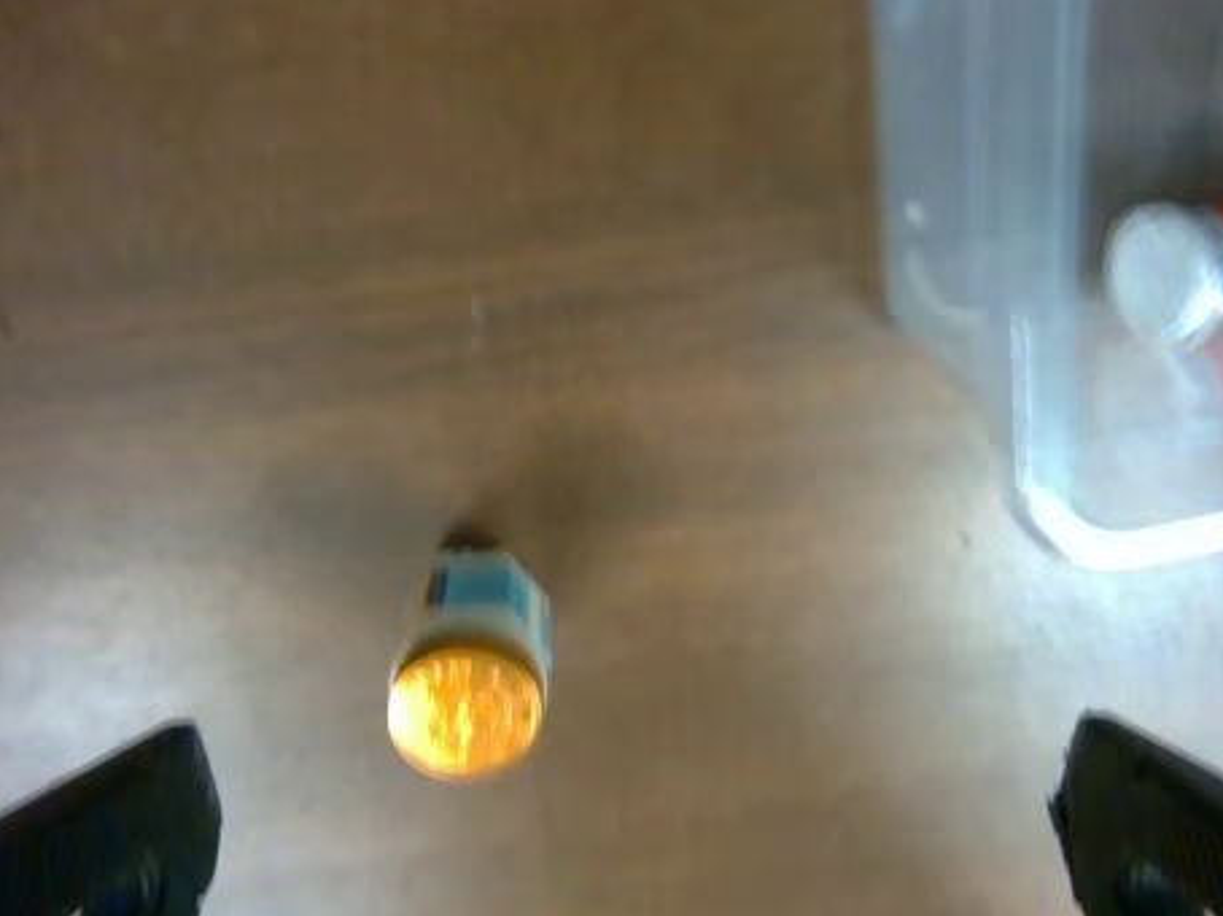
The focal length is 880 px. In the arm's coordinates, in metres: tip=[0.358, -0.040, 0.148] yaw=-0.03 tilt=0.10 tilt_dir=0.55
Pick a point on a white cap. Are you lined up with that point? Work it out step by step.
White cap: at (1167, 257)
Going straight down, the gripper lands at: (593, 354)
Offset right in the image: about 0.146 m
Offset up in the image: about 0.030 m
Image right, in the arm's axes = (cos(yaw), sin(yaw)) = (cos(-0.03), sin(-0.03)) = (1.000, -0.030)
Image up, in the arm's axes = (-sin(yaw), cos(yaw)) = (0.030, 1.000)
Move = offset right * image right + offset up * image up = 0.146 * (1.000, -0.030) + 0.030 * (0.030, 1.000) = (0.147, 0.026) m
Target = tip + move = (0.358, -0.040) + (0.147, 0.026) = (0.505, -0.014) m
Distance to move = sqrt(0.147^2 + 0.026^2) = 0.149 m
Lined up (within 0.02 m)? 0.149 >= 0.02, so no
